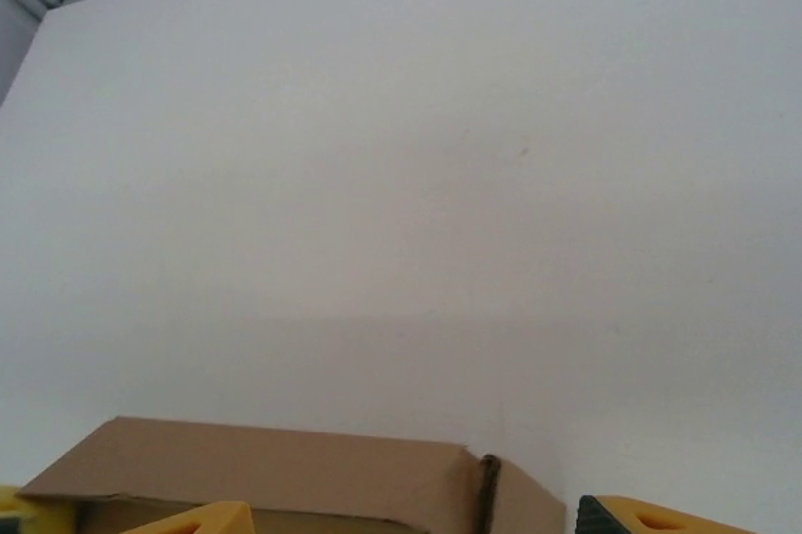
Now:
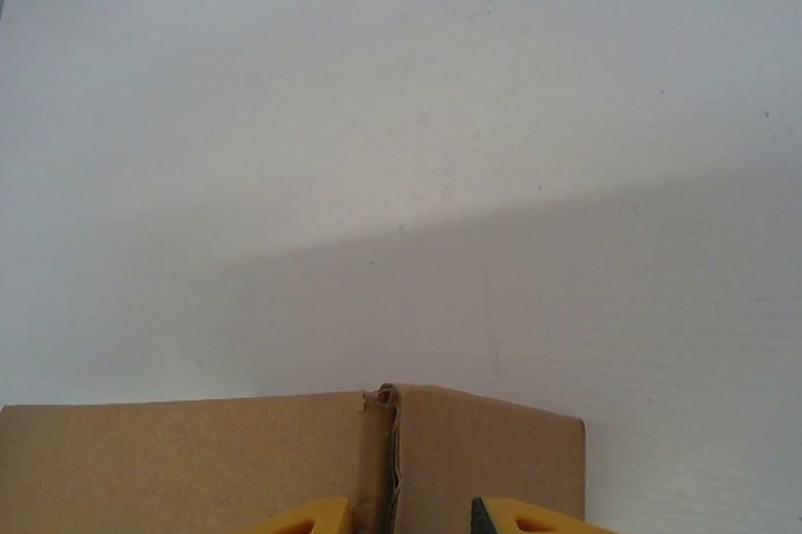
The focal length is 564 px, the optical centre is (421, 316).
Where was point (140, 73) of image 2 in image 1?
[183, 139]
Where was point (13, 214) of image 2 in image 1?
[17, 235]
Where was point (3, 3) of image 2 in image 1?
[35, 33]
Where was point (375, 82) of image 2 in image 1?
[413, 201]
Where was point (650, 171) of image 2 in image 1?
[620, 312]
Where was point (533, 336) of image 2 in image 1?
[526, 418]
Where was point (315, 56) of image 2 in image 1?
[361, 168]
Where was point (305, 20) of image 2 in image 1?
[354, 137]
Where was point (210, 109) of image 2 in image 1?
[254, 187]
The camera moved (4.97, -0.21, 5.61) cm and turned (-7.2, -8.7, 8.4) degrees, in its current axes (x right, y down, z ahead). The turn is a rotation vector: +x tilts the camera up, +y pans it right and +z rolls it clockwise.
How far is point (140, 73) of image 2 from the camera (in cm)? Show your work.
Match in image 1: (183, 139)
Lens distortion: small
Without the rotation = (183, 139) rotated by (7.2, 8.7, -8.4) degrees = (243, 101)
Disparity in x = 243 - 140 = 103 px
Pixels from centre = 243 - 421 = -178 px
Depth = (focal length * move right - pixels from centre * move ahead) / disparity = (564 * 4.97 - (-178) * 5.61) / 103 = (2803.08 - (-998.58)) / 103 = 3801.66 / 103 = 36.9 cm
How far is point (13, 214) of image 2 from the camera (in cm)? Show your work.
Match in image 1: (17, 235)
Lens distortion: small
Without the rotation = (17, 235) rotated by (7.2, 8.7, -8.4) degrees = (117, 222)
Disparity in x = 117 - 13 = 104 px
Pixels from centre = 117 - 421 = -304 px
Depth = (focal length * move right - pixels from centre * move ahead) / disparity = (564 * 4.97 - (-304) * 5.61) / 104 = (2803.08 - (-1705.44)) / 104 = 4508.52 / 104 = 43.4 cm
